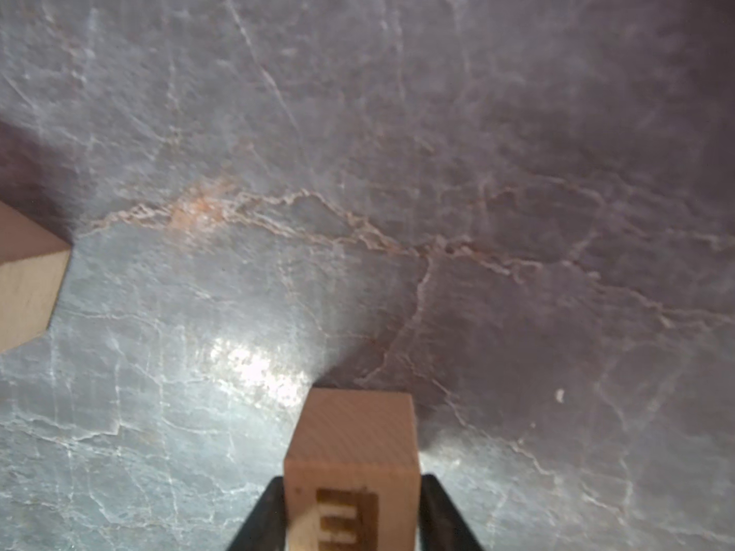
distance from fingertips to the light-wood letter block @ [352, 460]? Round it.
Approximately 1 inch
